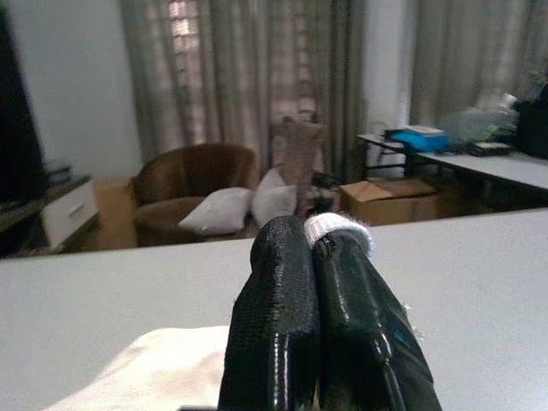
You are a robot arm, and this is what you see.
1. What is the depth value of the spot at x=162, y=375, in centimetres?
Approximately 30.5 centimetres.
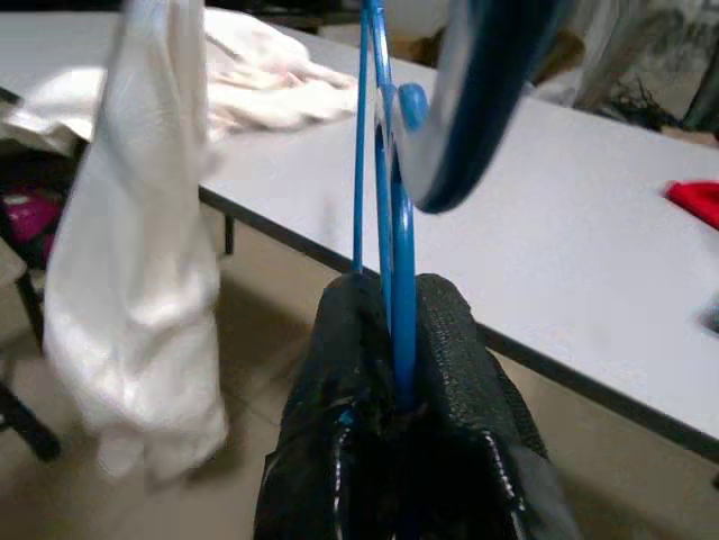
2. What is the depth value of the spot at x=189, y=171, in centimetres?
Approximately 36.1 centimetres.
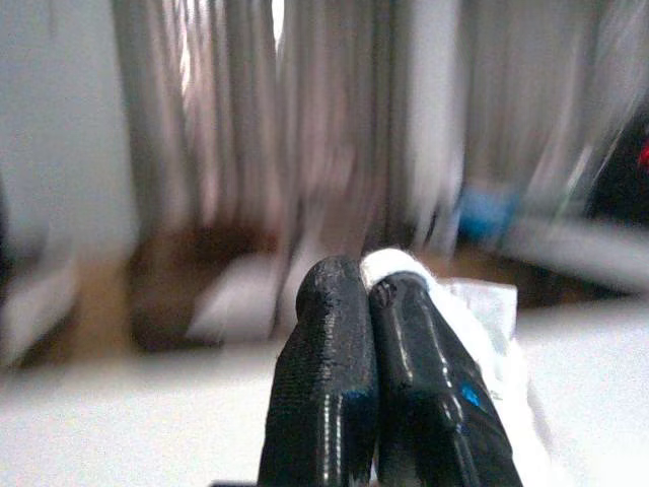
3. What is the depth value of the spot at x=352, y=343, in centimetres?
Approximately 6.6 centimetres.
